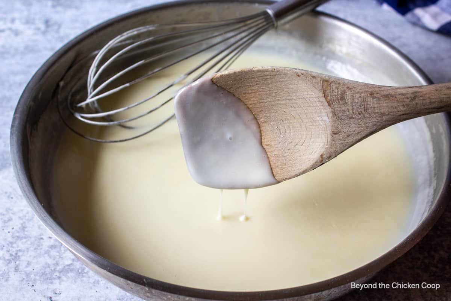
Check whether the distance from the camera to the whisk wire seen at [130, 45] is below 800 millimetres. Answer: yes
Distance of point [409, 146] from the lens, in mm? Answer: ~459 millimetres
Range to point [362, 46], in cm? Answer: ~48.8 centimetres
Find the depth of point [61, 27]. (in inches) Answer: ~21.1 inches
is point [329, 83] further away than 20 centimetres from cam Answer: yes
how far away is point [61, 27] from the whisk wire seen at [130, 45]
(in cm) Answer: ~8.9 centimetres
